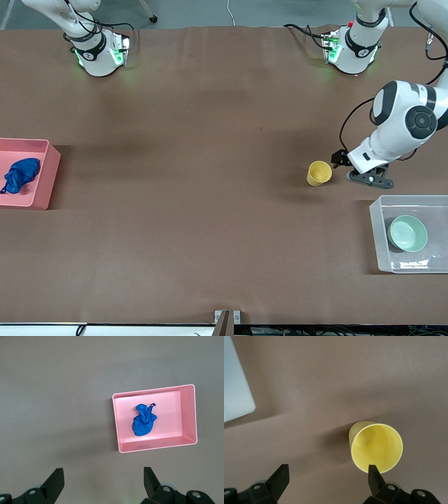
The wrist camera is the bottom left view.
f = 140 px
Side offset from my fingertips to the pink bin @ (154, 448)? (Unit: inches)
Roughly 7.2 in to the right for the pink bin @ (154, 448).

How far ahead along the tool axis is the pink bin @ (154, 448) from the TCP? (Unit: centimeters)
That'd be 38.0 cm.

